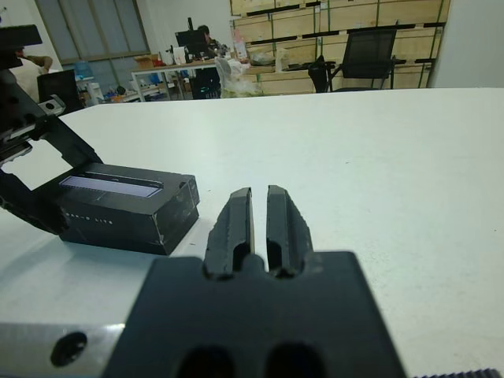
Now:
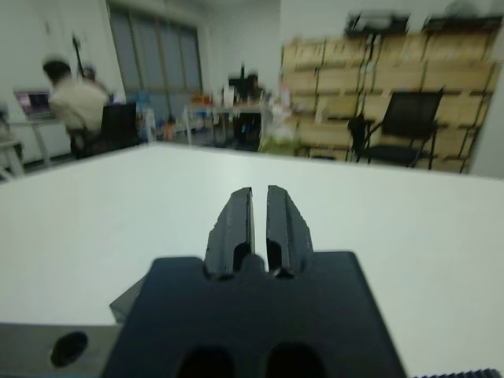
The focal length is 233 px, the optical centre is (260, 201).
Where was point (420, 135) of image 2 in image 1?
[379, 74]
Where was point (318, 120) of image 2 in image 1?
[279, 69]
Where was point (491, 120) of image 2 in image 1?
[445, 50]
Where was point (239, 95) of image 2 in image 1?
[191, 54]
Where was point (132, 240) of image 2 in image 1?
hidden
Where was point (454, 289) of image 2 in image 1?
[395, 164]
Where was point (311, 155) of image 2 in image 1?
hidden
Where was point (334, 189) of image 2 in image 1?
[288, 113]
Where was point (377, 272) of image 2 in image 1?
[324, 164]
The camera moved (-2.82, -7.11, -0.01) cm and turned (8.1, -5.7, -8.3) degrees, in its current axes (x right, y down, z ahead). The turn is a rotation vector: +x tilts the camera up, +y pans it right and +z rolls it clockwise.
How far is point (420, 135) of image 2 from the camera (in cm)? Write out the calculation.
Same point in image 1: (379, 74)
Lens distortion: small
Without the rotation = (379, 74) rotated by (-8.1, 5.7, 8.3) degrees = (417, 127)
Shift in y = 127 − 135 = -8 px, too small to triangulate
Depth by eye ≈ 198.3 cm
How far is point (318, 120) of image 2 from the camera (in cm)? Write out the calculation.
Same point in image 1: (279, 69)
Lens distortion: small
Without the rotation = (279, 69) rotated by (-8.1, 5.7, 8.3) degrees = (316, 113)
Shift in y = 113 − 120 = -7 px, too small to triangulate
Depth by eye ≈ 273.0 cm
